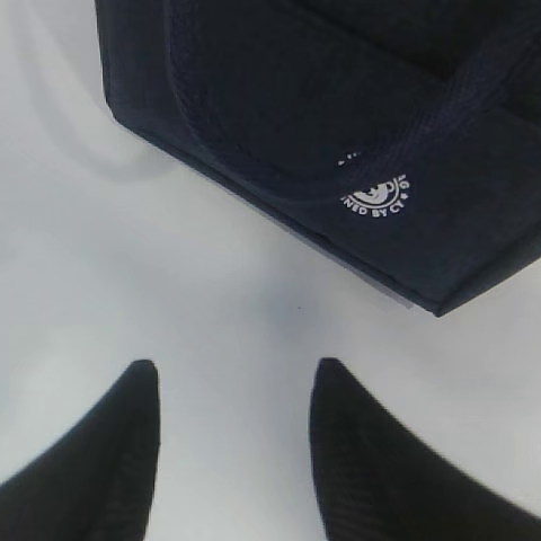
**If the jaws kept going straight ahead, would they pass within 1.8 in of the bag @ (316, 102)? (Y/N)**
N.

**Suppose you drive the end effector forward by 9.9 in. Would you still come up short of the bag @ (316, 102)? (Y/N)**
N.

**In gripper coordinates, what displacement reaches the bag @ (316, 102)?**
1.3 in to the right / 2.1 in up / 5.2 in forward.

